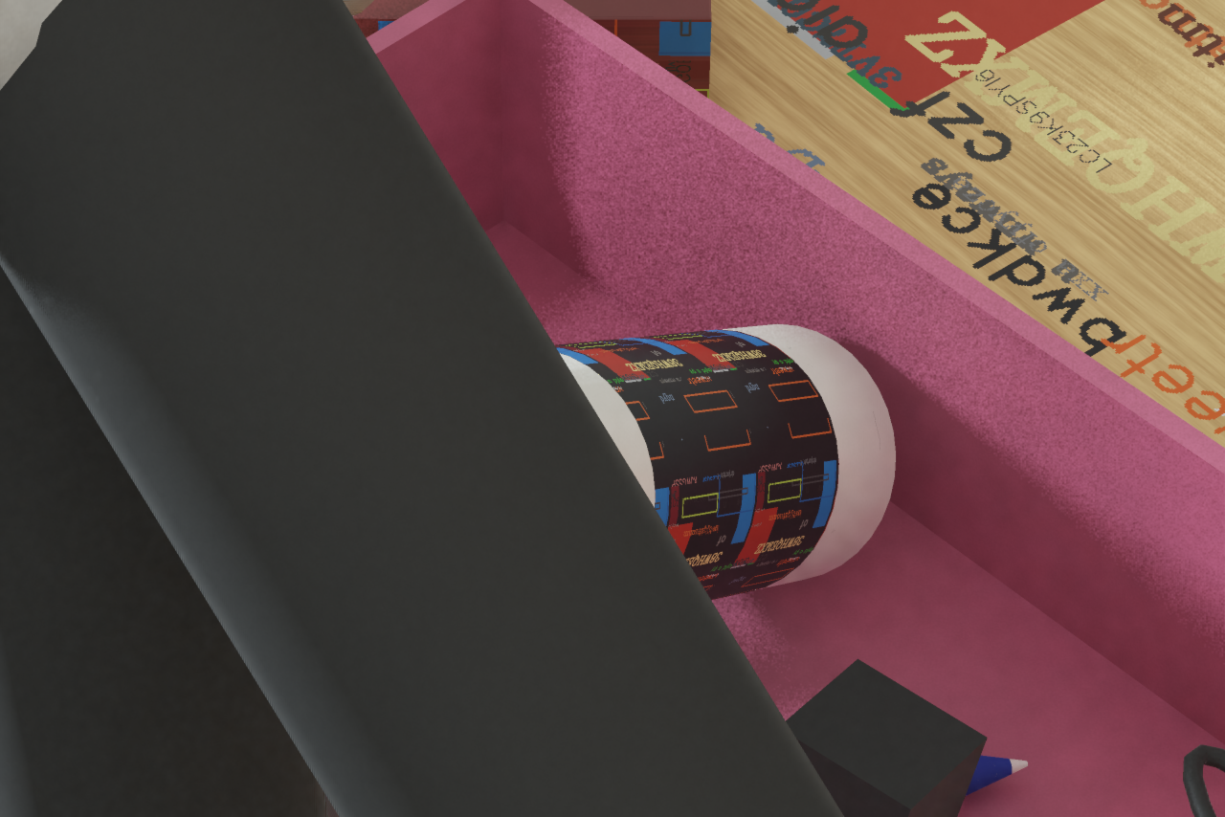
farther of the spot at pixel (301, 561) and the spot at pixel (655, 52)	The spot at pixel (655, 52).
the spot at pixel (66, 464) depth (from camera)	55.9 cm.
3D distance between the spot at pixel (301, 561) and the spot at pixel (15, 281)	6.0 cm.
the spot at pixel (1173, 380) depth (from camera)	133.4 cm.
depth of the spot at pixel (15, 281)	51.2 cm.
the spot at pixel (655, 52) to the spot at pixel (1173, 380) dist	23.1 cm.
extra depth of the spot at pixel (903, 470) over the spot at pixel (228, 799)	64.8 cm.
